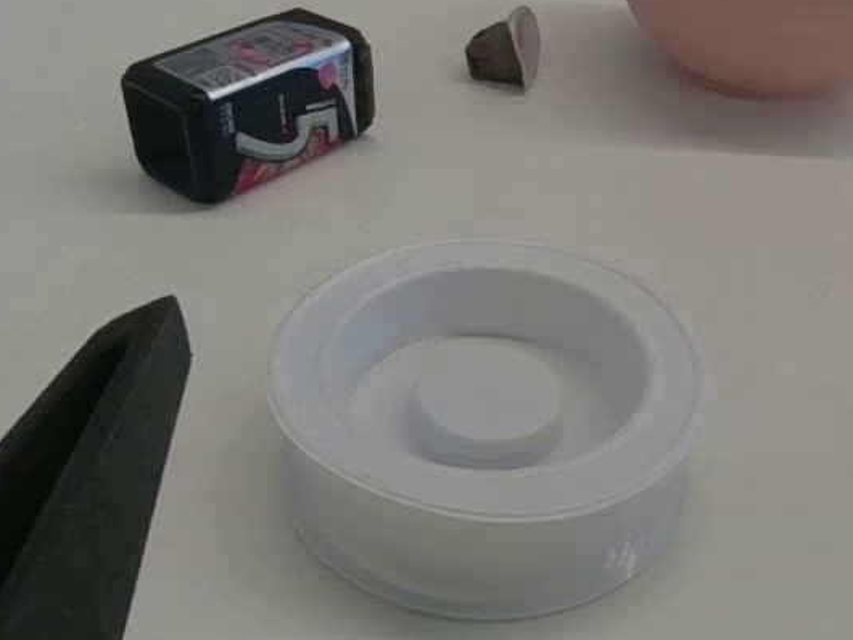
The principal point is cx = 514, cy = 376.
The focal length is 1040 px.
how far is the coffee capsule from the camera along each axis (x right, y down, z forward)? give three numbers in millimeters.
(-4, -137, 434)
